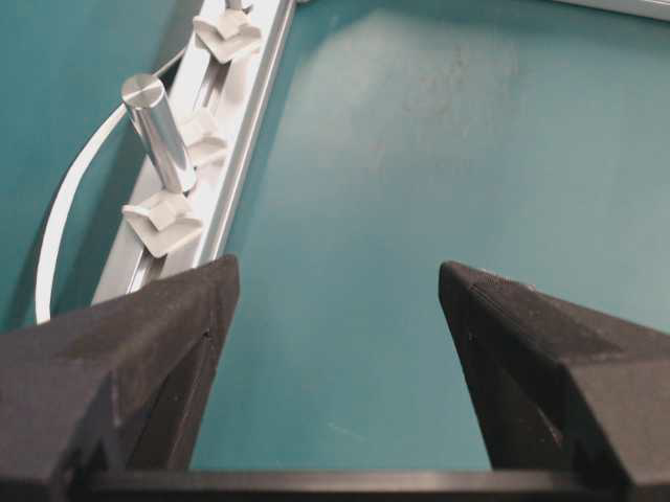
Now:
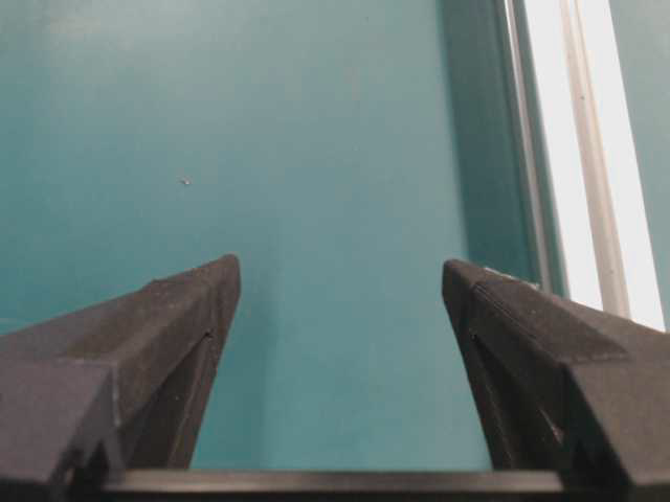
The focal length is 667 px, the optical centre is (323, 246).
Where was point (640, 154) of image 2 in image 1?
out of view
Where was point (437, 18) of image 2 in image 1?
out of view
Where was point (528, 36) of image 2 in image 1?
out of view
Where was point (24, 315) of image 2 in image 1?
[363, 434]
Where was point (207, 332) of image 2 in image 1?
on the gripper
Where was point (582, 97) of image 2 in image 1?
out of view
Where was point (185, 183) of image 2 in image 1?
hidden
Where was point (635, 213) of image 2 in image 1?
out of view
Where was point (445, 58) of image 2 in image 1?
out of view
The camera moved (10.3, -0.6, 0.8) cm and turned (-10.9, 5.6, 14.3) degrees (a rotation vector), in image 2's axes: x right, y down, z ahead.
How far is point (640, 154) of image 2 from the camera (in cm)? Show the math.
Match in image 1: out of view, so can't triangulate
Depth ≈ 24.3 cm
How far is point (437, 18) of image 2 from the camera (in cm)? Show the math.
Match in image 1: out of view, so can't triangulate
Depth ≈ 25.3 cm
